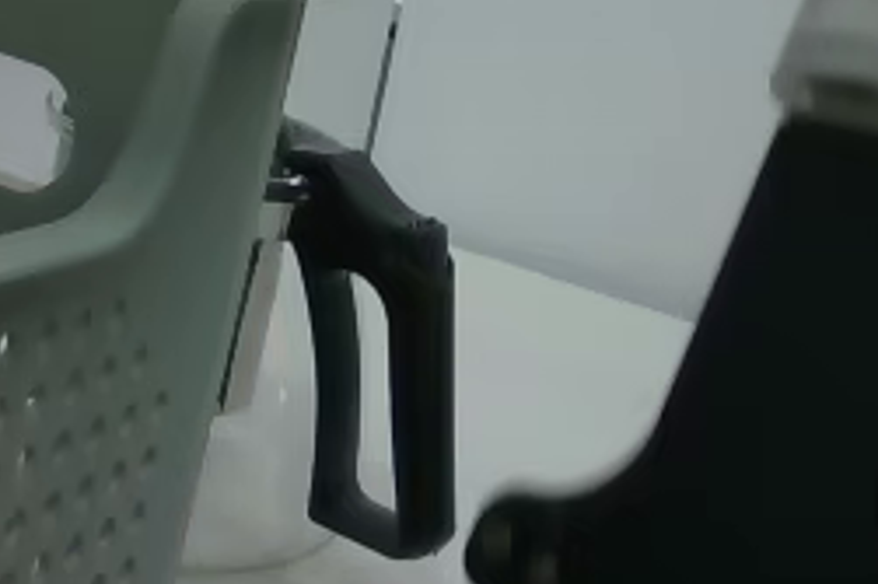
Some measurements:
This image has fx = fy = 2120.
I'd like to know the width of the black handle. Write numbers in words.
forty millimetres
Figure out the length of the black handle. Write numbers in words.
one hundred nine millimetres
